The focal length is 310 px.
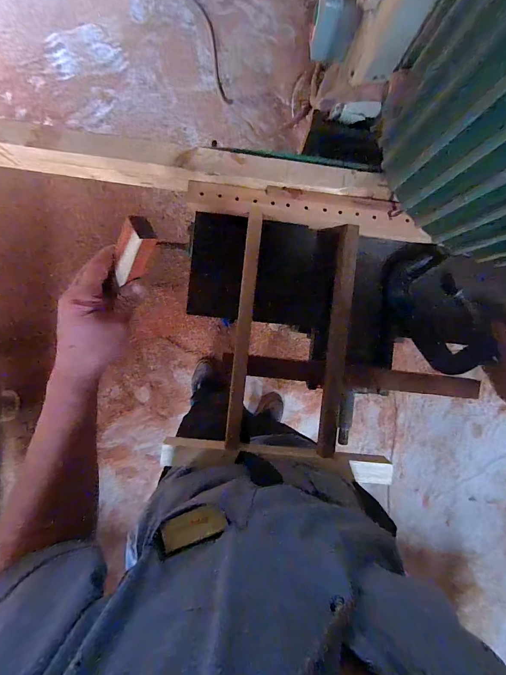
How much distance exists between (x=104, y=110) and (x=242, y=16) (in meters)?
0.66

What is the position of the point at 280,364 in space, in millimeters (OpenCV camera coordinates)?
(45, 45, 513)

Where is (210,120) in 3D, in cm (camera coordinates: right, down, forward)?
(-17.3, -87.5, 123.3)

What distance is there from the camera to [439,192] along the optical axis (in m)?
0.20

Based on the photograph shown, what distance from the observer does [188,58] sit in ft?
4.00

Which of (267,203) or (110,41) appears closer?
(267,203)

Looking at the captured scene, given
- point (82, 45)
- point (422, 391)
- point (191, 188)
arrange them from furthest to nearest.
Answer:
point (82, 45) > point (422, 391) > point (191, 188)

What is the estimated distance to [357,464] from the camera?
449mm

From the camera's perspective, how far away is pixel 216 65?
4.040 ft

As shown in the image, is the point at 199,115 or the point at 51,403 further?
the point at 199,115

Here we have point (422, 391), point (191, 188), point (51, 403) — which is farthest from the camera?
point (422, 391)

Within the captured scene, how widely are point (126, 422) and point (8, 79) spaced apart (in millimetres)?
1444

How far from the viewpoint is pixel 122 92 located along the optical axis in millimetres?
1228

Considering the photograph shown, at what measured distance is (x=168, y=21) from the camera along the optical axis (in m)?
1.22

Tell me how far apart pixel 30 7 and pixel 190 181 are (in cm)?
151.6

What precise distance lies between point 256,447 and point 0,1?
1.87m

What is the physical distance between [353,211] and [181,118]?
1179 millimetres

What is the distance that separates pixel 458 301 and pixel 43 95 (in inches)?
63.77

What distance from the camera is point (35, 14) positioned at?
3.861ft

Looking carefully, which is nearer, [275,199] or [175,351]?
[275,199]

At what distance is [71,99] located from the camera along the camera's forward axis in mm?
1217

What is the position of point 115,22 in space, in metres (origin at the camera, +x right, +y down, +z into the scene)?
(-0.540, -1.235, 1.198)

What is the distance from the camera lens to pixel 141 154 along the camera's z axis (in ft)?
1.28
